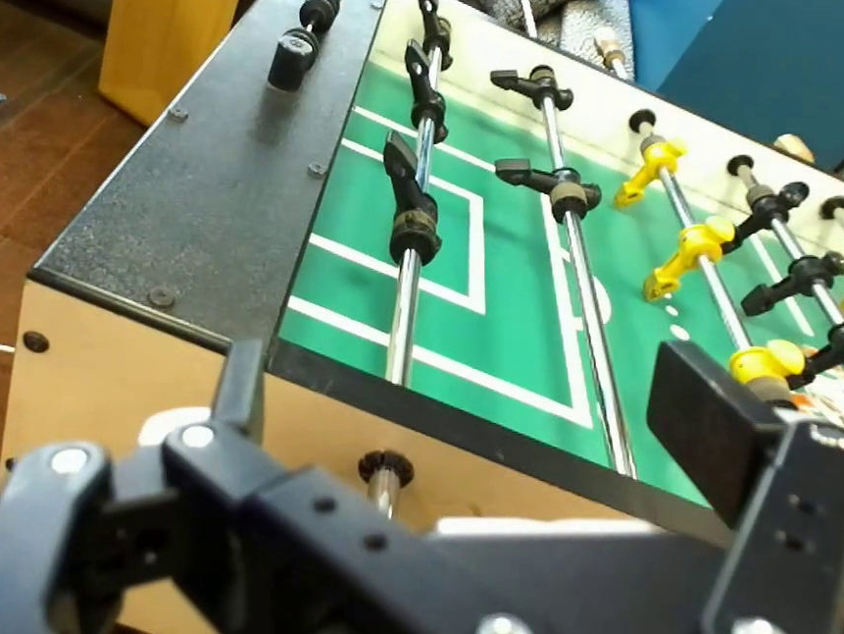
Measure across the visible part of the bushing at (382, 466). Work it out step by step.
Real span ≈ 2.8 cm
Edges: (358, 463), (413, 470)
Apparent span = √((413 − 358)² + (470 − 463)²) = 55 px
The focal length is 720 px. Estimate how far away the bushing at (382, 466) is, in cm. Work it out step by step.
Distance from the camera = focal length × real span ÷ apparent span = 720 × 2.8 ÷ 55 = 36.7 cm
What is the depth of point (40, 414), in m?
0.40
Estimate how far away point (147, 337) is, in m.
0.35
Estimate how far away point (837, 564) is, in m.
0.08
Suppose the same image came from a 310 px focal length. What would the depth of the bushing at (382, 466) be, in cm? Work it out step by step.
Distance from the camera = focal length × real span ÷ apparent span = 310 × 2.8 ÷ 55 = 15.8 cm
